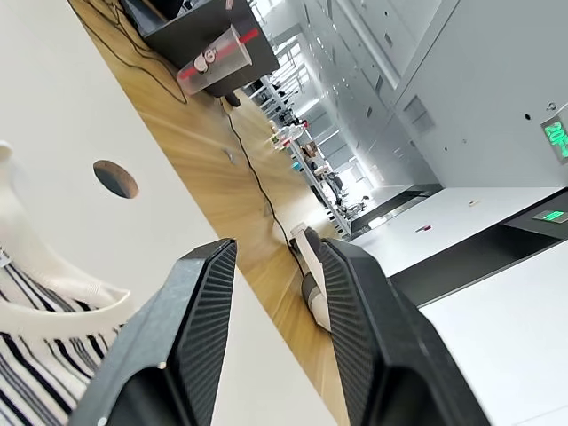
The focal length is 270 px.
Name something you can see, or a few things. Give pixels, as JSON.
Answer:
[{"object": "clear cup", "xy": [213, 57]}]

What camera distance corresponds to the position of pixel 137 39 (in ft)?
1.77

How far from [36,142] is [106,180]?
0.06 m

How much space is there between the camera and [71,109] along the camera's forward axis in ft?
0.91

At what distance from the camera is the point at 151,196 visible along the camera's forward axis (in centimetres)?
31.4

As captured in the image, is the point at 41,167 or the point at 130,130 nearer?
the point at 41,167

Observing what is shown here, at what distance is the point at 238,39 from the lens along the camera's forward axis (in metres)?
0.57

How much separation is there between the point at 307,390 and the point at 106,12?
0.72 meters

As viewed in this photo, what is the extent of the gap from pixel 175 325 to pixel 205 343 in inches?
0.51

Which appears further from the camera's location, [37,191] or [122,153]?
[122,153]

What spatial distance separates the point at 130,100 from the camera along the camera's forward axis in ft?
1.28

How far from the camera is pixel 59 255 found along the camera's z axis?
191mm

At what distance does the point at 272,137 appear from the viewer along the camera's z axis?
125.4 centimetres

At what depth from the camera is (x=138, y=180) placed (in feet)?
1.02

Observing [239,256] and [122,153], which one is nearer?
[122,153]

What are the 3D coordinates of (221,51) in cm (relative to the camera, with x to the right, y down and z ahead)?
(-12.9, -37.6, 57.3)

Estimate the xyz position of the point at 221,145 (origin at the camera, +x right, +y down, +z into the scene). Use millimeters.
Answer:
(-145, -200, 642)

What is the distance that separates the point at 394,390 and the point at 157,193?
1.091 feet
